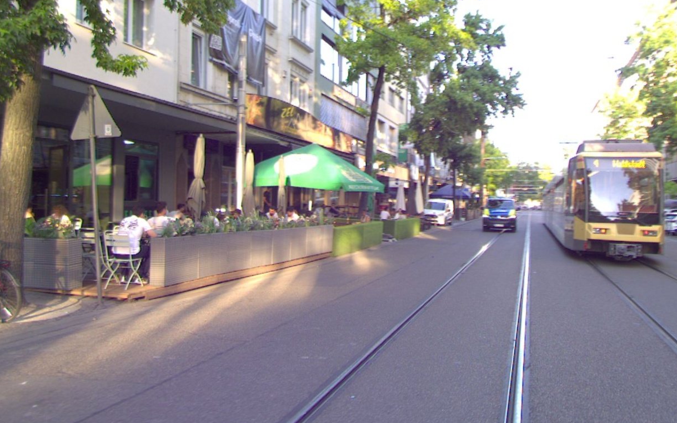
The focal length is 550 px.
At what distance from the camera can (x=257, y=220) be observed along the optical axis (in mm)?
12050

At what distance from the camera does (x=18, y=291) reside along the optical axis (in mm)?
7458

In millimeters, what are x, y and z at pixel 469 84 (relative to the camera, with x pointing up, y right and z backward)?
(7239, 7717, -31825)

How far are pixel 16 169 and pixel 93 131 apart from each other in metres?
1.09

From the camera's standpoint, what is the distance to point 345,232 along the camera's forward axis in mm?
17200

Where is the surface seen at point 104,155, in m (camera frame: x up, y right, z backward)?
(1.51, -6.47, -15.36)

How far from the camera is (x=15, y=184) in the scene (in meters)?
7.38

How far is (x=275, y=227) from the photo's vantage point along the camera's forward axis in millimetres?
12533

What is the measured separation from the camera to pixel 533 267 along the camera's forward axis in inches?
484

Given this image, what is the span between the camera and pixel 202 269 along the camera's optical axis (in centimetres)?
984

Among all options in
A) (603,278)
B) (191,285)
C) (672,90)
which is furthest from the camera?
(672,90)

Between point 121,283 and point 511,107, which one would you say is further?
point 511,107

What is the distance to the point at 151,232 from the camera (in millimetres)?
8916

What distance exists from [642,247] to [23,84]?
1434cm

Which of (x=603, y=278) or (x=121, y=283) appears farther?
(x=603, y=278)

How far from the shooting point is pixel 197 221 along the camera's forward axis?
995cm

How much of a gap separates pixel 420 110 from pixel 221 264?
82.7 feet

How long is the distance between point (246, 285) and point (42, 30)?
499 cm

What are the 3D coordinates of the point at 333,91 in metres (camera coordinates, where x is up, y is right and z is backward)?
(6.55, -0.28, -30.81)

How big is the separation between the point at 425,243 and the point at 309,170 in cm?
480

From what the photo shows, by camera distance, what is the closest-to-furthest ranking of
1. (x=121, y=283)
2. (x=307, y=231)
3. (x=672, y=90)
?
(x=121, y=283) < (x=307, y=231) < (x=672, y=90)

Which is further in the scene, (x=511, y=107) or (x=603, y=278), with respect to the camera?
(x=511, y=107)

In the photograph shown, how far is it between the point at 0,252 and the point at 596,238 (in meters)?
13.9
